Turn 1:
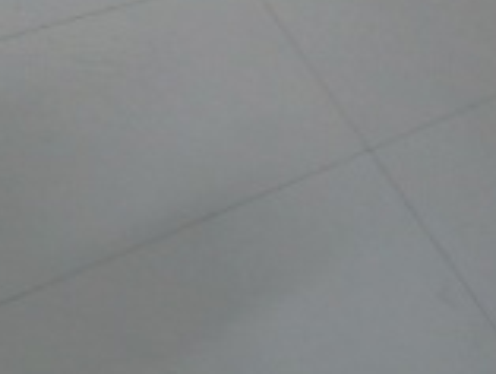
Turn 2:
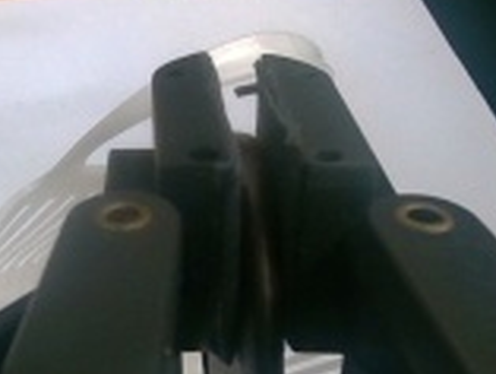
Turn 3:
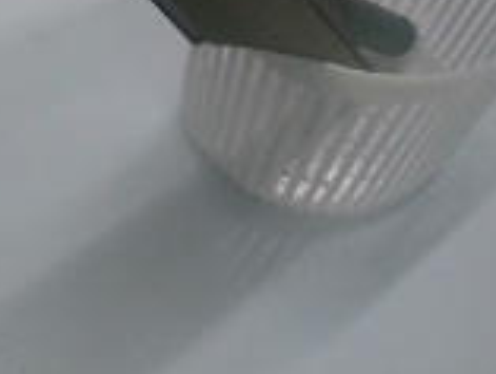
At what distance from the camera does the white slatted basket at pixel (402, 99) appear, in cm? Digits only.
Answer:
20
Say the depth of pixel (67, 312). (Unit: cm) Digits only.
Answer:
24
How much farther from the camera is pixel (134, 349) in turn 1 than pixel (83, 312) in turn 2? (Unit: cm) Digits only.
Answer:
13
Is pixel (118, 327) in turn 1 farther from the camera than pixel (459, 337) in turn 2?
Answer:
Yep.
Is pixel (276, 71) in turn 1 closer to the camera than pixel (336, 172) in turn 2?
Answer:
Nope.
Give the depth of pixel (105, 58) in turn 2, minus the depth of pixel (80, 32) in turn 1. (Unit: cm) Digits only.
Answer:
8
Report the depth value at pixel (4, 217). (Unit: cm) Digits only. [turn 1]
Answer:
21
